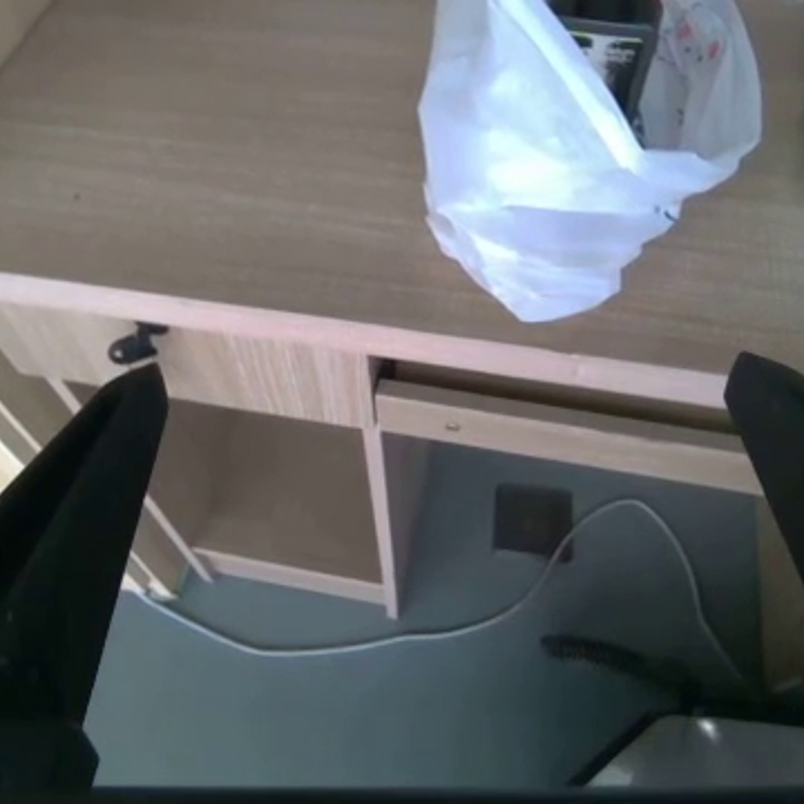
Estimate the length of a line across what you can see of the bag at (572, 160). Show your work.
Physical size ≈ 16.4 cm
Edges: (427, 160), (738, 160)
Size in pixels = 738 − 427 = 311 px
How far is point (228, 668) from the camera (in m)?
1.028
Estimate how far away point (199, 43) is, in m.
0.568
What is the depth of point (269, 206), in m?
0.469
